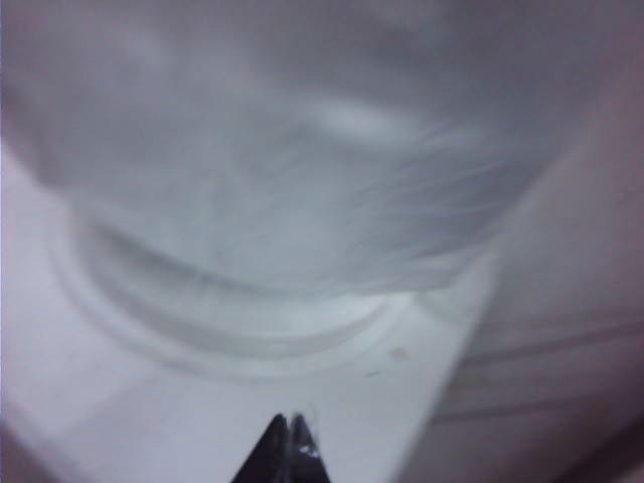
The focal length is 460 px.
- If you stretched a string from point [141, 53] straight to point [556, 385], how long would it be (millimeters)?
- approximately 406 millimeters
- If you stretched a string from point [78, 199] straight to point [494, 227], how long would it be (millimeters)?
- approximately 149 millimeters
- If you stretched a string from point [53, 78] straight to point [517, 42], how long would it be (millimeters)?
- approximately 118 millimeters
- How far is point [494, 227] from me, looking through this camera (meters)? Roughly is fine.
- approximately 0.18 meters
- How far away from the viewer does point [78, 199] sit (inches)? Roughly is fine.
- approximately 6 inches
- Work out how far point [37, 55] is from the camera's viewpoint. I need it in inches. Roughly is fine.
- approximately 5 inches
